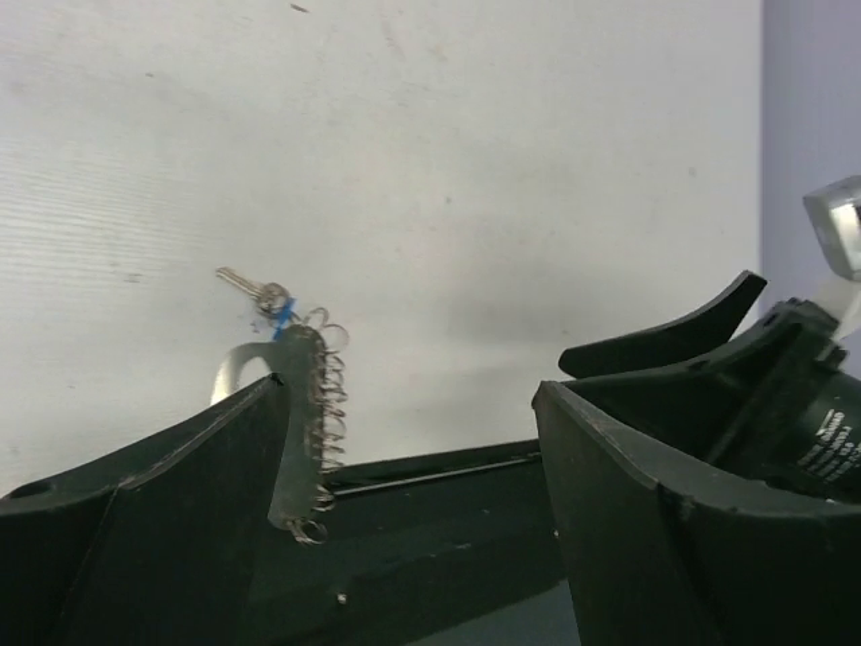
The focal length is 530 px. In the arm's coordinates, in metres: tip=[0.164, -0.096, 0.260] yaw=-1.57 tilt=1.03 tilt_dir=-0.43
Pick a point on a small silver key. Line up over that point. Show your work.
Small silver key: pixel (271, 296)
Spot straight below the gripper: (218, 355)
Error right in the picture ≈ 0.036 m
Error up in the picture ≈ 0.041 m
Picture right, in the arm's axes = (cos(yaw), sin(yaw)) = (cos(-1.57), sin(-1.57)) = (0.001, -1.000)
Picture up, in the arm's axes = (-sin(yaw), cos(yaw)) = (1.000, 0.001)
Move = error right · picture right + error up · picture up = 0.036 · (0.001, -1.000) + 0.041 · (1.000, 0.001) = (0.041, -0.036) m
Goal = tip + move = (0.164, -0.096) + (0.041, -0.036) = (0.205, -0.132) m
Length of the move = √(0.041² + (-0.036)²) = 0.055 m
Lined up before moving (within 0.02 m)? 0.055 ≥ 0.02, so no
